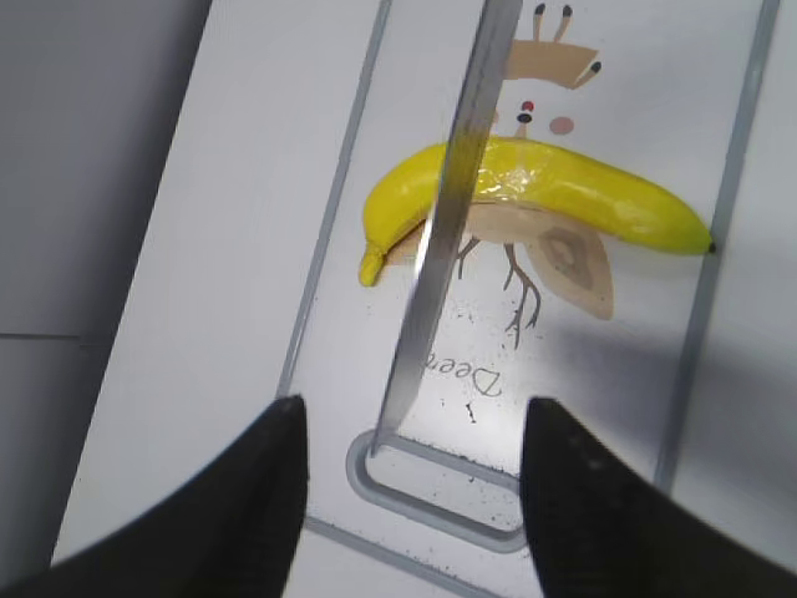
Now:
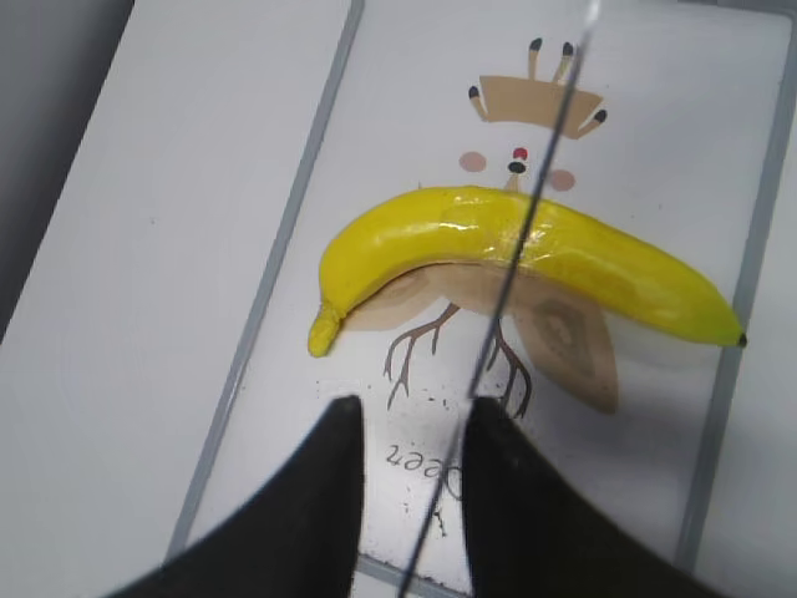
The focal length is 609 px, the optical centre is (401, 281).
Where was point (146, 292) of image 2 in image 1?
[235, 244]
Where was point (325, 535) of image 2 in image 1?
on the gripper
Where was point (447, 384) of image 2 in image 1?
[471, 302]
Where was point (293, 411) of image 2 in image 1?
[351, 331]
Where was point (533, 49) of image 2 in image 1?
[537, 13]
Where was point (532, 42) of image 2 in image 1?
[536, 8]
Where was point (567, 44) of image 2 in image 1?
[566, 6]
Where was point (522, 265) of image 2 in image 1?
[525, 200]
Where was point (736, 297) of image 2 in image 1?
[716, 212]
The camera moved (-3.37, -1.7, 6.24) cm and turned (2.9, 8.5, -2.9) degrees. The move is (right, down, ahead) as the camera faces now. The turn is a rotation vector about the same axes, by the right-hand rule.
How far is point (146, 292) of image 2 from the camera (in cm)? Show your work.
Match in image 1: (235, 244)
Lens distortion: small
Without the rotation = (235, 244) rotated by (-2.9, -8.5, 2.9) degrees = (135, 263)
Shift in y = 263 - 292 = -29 px
Pixels from centre = 263 - 281 = -18 px
Depth = (focal length * move down - pixels from centre * move ahead) / shift = (609 * (-1.7) - (-18) * 6.24) / (-29) = (-1035.3 - (-112.32)) / (-29) = -922.98 / (-29) = 31.8 cm
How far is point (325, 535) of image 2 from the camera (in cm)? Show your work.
Match in image 1: it moves with the camera, so can't triangulate
Depth by eye ≈ 7.5 cm
